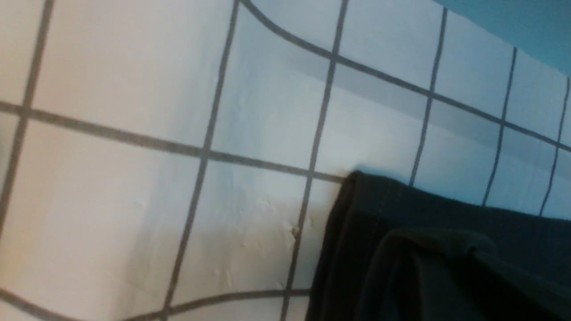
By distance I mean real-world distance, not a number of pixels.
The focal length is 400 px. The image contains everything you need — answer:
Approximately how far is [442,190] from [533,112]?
74 millimetres

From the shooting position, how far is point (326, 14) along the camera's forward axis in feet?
0.422

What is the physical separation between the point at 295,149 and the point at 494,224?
10.6cm

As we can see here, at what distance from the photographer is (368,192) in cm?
13.6

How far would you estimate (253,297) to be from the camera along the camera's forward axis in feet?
0.399

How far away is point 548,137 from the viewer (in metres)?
0.204

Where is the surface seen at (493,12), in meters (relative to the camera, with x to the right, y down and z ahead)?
(0.089, -0.066, 0.174)

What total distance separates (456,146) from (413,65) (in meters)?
0.041

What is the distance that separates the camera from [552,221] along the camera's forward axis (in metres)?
0.203

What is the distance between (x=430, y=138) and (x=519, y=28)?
0.076 meters

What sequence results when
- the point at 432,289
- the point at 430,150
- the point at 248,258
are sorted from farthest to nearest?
the point at 430,150
the point at 248,258
the point at 432,289

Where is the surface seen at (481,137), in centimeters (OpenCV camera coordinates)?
(8.5, -1.2, 17.7)

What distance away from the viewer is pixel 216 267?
11.5 centimetres

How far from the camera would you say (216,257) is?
0.115 meters

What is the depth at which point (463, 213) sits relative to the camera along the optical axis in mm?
166

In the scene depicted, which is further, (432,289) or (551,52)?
(551,52)

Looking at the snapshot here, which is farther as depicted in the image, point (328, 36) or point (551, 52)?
point (551, 52)

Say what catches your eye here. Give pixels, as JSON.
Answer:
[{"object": "grid squares", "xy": [133, 178]}]
